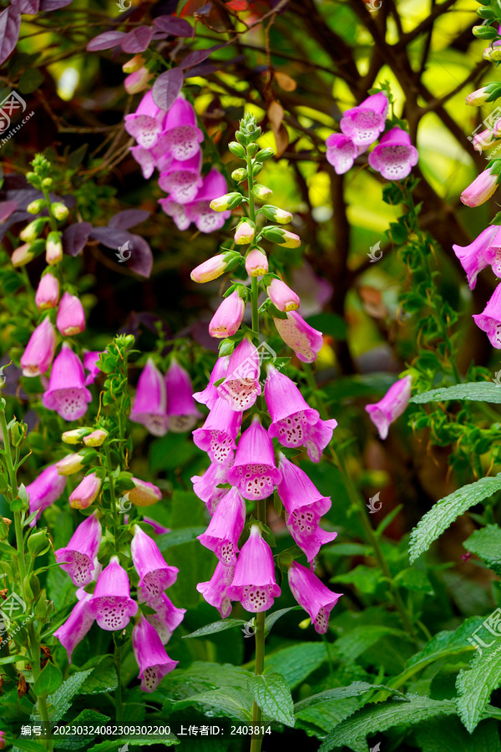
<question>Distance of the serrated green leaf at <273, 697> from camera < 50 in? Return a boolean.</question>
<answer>true</answer>
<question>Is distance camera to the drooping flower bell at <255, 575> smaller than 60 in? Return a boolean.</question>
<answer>true</answer>
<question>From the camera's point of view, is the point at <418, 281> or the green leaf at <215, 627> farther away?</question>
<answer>point at <418, 281></answer>
